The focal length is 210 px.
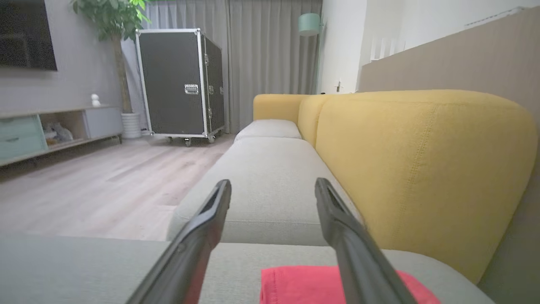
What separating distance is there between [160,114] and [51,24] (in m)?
1.348

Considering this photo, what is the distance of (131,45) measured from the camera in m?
3.098

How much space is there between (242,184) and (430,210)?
1.671 ft

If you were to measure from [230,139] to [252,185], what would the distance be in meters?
2.490

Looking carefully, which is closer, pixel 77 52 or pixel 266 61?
pixel 77 52

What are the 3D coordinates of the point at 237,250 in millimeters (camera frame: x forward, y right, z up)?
(397, -63, -156)

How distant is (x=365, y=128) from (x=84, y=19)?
346.0 centimetres

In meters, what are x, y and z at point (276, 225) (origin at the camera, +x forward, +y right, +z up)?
(0.543, 0.015, -0.148)

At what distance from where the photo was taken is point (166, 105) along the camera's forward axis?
2433 mm

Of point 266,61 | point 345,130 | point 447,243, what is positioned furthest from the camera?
point 266,61

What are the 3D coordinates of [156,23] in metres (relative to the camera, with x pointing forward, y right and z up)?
(3.151, -1.773, 2.267)

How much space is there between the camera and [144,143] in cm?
272.9

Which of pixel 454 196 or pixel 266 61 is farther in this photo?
pixel 266 61

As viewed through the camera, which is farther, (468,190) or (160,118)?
(160,118)

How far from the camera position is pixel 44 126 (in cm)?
194.0

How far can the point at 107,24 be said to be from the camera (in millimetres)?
2391

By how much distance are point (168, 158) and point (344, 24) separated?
2.170m

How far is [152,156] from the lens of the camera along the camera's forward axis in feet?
7.168

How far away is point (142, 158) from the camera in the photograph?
214.6 centimetres

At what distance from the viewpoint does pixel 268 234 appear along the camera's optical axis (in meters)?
0.536

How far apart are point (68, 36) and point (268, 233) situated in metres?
3.220

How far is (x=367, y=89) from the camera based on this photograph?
1438mm

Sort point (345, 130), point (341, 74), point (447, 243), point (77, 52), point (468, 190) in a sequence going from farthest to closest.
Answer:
1. point (77, 52)
2. point (341, 74)
3. point (345, 130)
4. point (447, 243)
5. point (468, 190)
